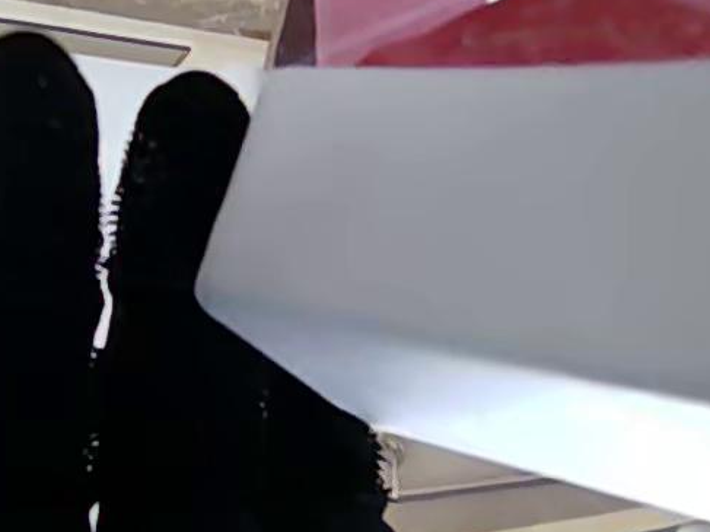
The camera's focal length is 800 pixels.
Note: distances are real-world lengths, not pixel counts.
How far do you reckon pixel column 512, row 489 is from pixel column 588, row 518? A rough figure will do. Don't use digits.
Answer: five inches
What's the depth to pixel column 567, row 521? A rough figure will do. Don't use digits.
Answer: thirty-five inches
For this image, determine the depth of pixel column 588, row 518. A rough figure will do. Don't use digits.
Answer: thirty-six inches
